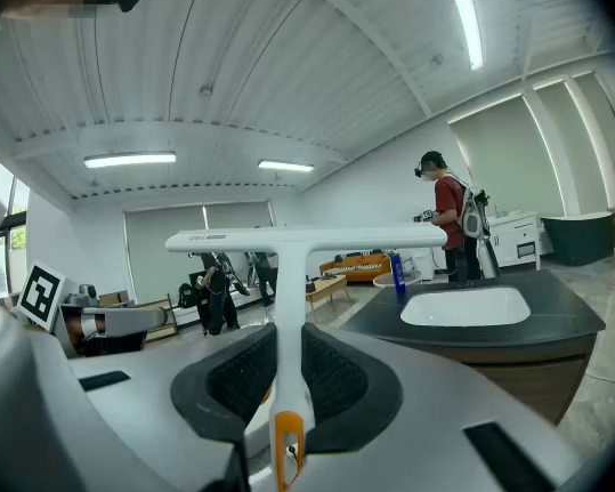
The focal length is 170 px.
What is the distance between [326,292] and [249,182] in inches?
125.53

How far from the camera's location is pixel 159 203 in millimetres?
2807

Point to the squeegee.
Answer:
(289,279)

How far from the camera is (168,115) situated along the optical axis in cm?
131.2

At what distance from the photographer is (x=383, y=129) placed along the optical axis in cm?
283.9

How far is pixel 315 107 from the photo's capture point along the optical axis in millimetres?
2001

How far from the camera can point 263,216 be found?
4485 mm

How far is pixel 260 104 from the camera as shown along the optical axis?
66.64 inches

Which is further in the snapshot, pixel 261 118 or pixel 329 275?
pixel 329 275

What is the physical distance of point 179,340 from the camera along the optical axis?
7.759 feet

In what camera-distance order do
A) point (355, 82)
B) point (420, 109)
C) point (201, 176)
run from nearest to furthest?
point (355, 82) < point (420, 109) < point (201, 176)

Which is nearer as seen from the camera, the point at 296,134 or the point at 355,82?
the point at 355,82

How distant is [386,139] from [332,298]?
10.502 feet

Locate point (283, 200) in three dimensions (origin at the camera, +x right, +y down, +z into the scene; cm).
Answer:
(-67.6, -131.1, 480.7)

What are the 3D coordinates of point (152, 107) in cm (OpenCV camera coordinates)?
(-164.1, -149.9, 110.2)

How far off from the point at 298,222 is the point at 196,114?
3804mm

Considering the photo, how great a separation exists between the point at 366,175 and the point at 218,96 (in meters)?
3.152

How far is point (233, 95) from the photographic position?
1418 millimetres
